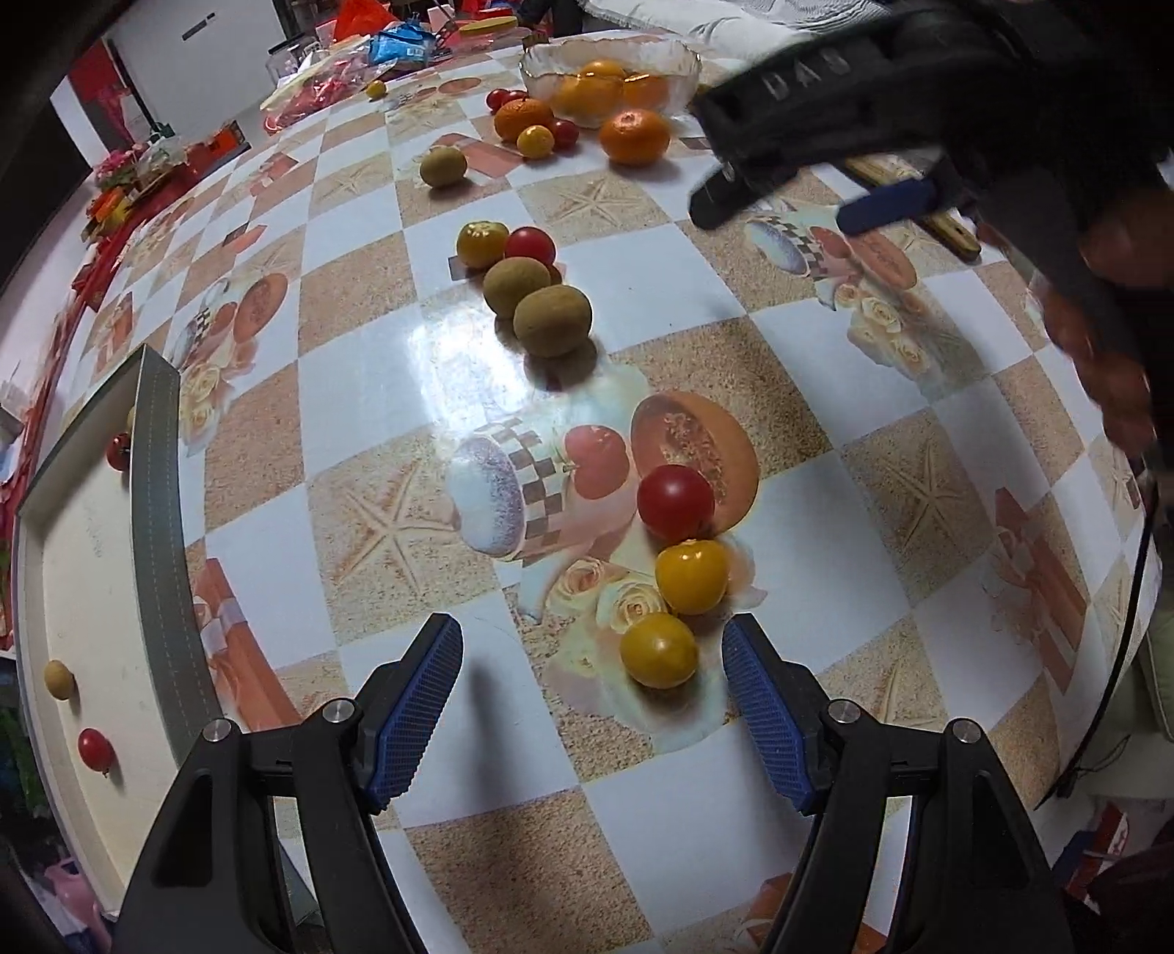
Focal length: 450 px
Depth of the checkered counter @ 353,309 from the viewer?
179 mm
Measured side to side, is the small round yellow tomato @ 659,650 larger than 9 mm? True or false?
true
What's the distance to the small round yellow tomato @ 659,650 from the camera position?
114 mm
